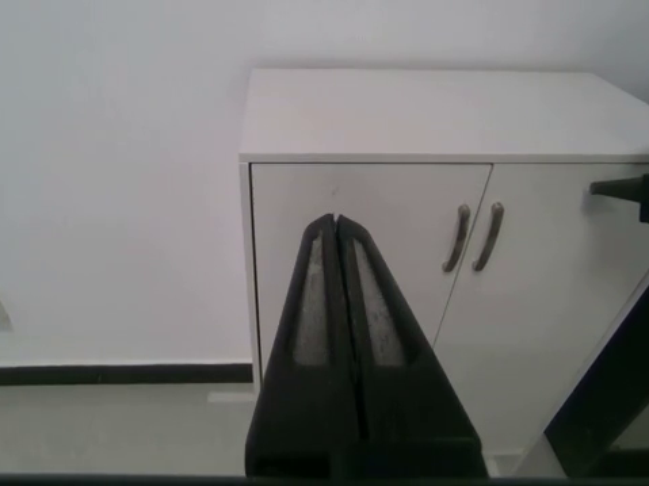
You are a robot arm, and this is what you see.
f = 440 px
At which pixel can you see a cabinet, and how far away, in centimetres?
x=436, y=115, 47.8 centimetres
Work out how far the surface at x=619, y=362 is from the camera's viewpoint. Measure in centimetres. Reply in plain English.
The surface at x=619, y=362 sits 75.1 centimetres from the camera.
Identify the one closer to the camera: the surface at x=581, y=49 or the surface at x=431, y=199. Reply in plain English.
Comparing the surface at x=581, y=49 with the surface at x=431, y=199, the nearer to the camera is the surface at x=431, y=199.
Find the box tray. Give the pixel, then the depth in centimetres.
I don't see any box tray in this image.
